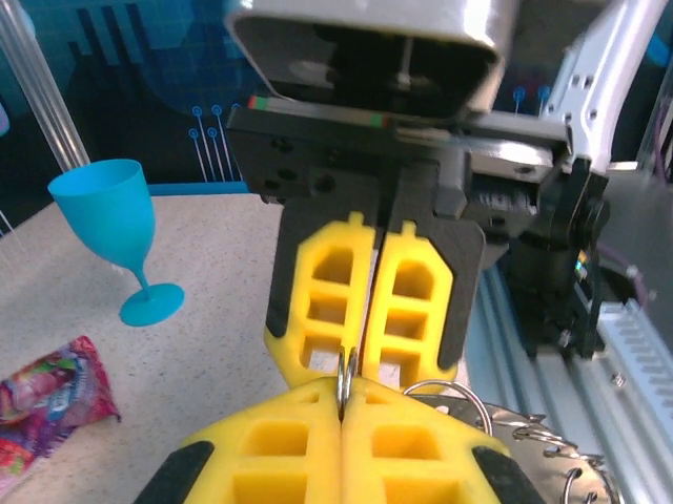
Does the blue goblet located at (103, 200) lie on the left-hand or right-hand side of the gripper? Tell me briefly.

From what I can see, left.

I need the distance from the fingertips to the purple snack pouch located at (59, 394). In cm, please. Tell me briefly.

Close to 33.6 cm.

how far do the fingers have to go forward to get to the blue goblet located at (103, 200)
In cm, please. Tell me briefly.

27.4 cm in the pointing direction.

